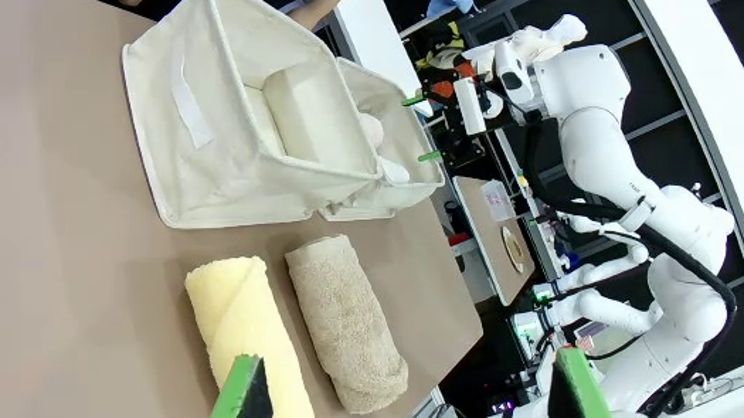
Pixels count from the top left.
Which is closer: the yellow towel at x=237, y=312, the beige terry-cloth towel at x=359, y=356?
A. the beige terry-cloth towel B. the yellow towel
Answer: B
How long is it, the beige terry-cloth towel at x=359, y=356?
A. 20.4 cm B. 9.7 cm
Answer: A
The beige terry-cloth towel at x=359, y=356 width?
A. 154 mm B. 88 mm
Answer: B
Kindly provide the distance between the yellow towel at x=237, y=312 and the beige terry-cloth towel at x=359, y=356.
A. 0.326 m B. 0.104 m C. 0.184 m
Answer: C
